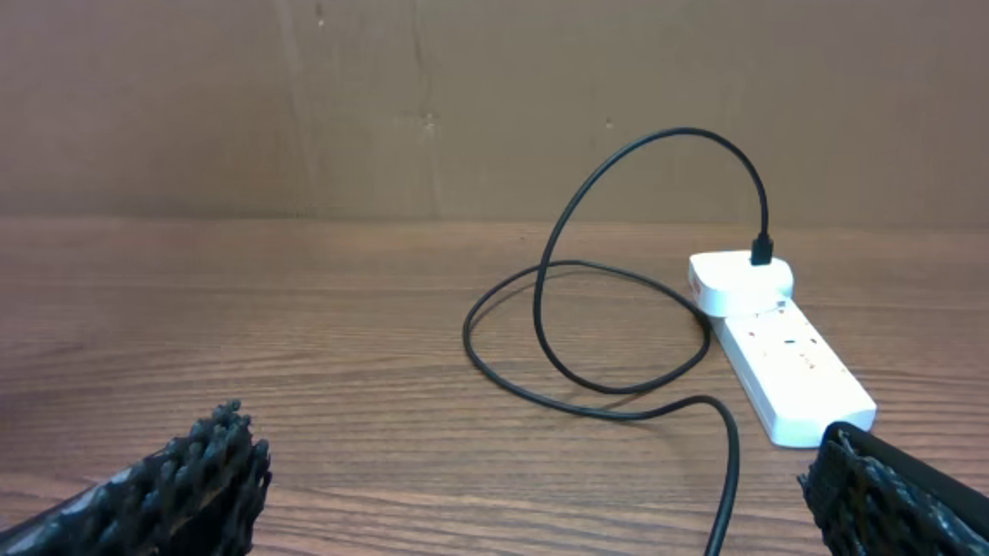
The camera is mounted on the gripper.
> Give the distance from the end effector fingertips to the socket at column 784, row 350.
320 mm.
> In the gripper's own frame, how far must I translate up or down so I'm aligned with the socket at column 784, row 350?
Down by 147 mm.
